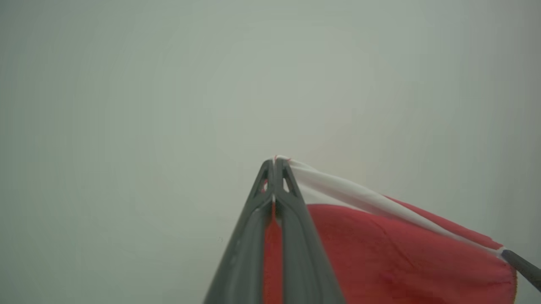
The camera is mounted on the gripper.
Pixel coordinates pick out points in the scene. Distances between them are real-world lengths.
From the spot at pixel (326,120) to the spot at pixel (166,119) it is 12.5 inches.
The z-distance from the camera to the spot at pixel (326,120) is 17.8 inches.
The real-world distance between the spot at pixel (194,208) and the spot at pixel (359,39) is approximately 19.7 inches.
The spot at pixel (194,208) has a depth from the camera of 12.8 inches.
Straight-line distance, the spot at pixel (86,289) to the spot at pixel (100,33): 16.0 inches.
